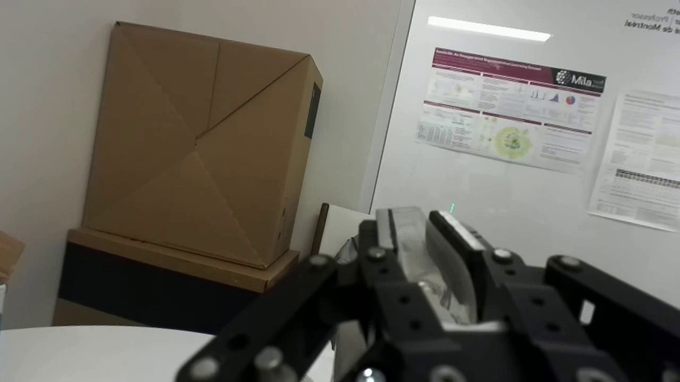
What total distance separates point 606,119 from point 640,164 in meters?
0.245

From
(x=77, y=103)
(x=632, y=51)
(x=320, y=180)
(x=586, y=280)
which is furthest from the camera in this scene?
(x=632, y=51)

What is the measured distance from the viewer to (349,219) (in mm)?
1074

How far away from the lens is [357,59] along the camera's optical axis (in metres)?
1.025

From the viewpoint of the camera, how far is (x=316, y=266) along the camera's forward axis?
117 mm

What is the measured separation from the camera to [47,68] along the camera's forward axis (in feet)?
2.524

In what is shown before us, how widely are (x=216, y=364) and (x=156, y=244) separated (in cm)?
97.9

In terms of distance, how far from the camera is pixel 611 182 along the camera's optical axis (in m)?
1.705

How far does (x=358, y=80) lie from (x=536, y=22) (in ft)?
3.655

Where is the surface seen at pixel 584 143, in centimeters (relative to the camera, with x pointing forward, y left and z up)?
(170.7, -106.9, 20.8)

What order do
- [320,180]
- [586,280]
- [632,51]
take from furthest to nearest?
[632,51], [320,180], [586,280]

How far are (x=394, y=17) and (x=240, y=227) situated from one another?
658 millimetres

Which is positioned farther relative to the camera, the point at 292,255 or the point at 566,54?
the point at 566,54

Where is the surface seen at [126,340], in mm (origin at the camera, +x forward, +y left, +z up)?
(592, 325, -227)

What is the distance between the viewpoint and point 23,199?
2.586 ft

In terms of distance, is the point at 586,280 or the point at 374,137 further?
the point at 374,137

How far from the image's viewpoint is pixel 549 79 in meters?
1.700

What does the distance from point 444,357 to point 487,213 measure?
1.797m

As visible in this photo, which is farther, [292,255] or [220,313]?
[292,255]

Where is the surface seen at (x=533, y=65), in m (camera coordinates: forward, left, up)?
(1.700, -0.842, 0.548)

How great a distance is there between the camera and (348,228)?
3.528ft

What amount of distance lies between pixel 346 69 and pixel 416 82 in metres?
0.806

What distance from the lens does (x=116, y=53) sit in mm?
929
